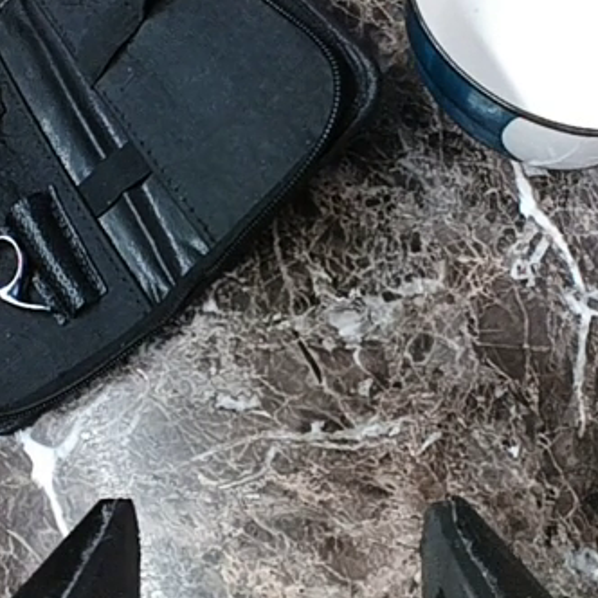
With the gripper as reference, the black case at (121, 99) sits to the left.
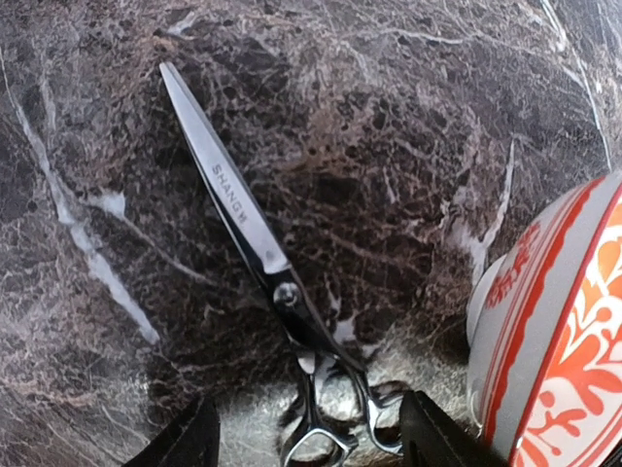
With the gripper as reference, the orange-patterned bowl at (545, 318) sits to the right.
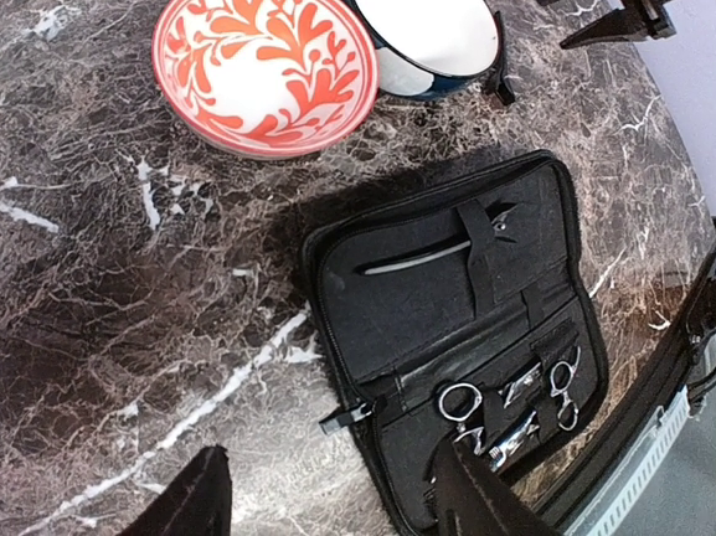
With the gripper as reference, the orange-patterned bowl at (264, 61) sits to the left.
